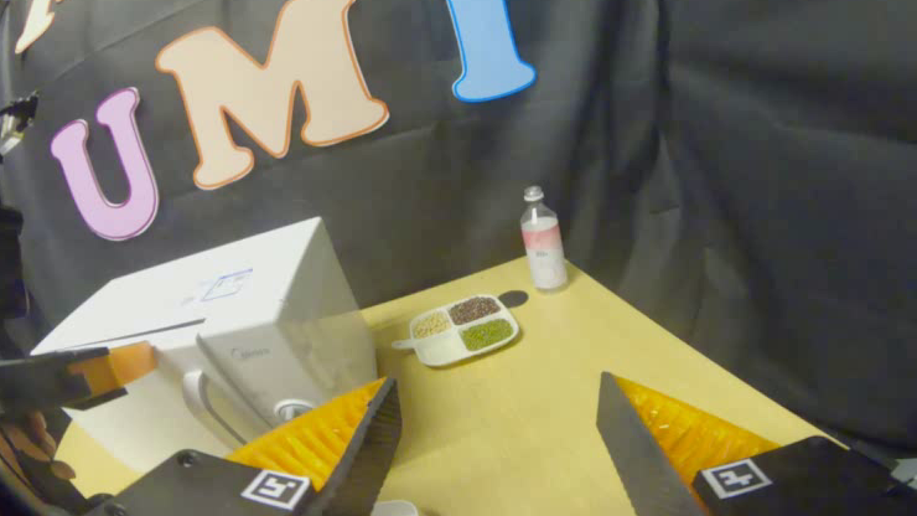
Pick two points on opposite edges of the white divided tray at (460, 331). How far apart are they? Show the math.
Actual span ≈ 15.7 cm
Opposite edges: (410, 348), (512, 314)
Apparent span = √((512 − 410)² + (348 − 314)²) = 108 px
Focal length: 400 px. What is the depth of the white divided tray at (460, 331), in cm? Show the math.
Depth = focal length × actual span / apparent span = 400 × 15.7 / 108 = 58.1 cm
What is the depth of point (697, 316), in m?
0.848
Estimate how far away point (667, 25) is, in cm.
65.6
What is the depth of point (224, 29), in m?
0.467
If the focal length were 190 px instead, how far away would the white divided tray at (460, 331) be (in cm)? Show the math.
Depth = focal length × actual span / apparent span = 190 × 15.7 / 108 = 27.6 cm
